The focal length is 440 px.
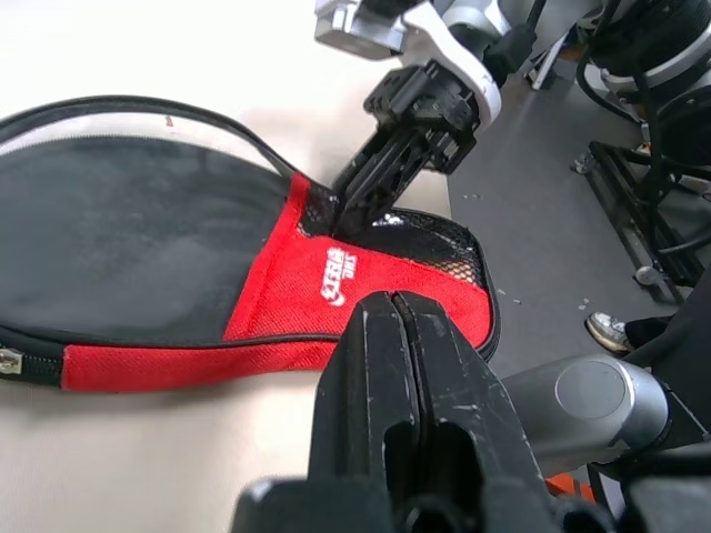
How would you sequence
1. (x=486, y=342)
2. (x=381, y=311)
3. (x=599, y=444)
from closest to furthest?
(x=381, y=311)
(x=486, y=342)
(x=599, y=444)

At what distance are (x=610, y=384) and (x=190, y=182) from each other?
0.345 meters

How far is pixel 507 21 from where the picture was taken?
230mm

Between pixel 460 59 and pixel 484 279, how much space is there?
0.116m

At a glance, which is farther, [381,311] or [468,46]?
[468,46]

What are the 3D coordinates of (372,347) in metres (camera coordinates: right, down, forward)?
(0.003, 0.013, 0.070)

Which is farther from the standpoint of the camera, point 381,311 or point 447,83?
point 447,83

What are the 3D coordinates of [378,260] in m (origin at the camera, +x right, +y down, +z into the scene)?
(0.011, -0.003, 0.232)

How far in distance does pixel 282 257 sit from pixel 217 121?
4.65 inches

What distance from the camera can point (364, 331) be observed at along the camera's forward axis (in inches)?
2.89

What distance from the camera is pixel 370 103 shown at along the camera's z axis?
0.249 meters

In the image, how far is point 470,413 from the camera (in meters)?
0.061

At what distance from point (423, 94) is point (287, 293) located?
12.1 cm

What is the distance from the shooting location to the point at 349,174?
0.253 metres

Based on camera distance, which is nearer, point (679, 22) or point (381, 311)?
point (381, 311)

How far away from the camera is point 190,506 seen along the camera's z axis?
157mm

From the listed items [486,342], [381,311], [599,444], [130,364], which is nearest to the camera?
[381,311]

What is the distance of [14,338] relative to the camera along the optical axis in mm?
157

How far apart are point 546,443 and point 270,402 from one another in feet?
0.915

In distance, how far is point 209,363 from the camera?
0.563 feet

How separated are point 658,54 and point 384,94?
17.0 cm

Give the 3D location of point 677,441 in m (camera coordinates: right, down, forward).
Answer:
(0.248, 0.136, 0.336)

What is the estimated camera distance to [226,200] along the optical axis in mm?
239
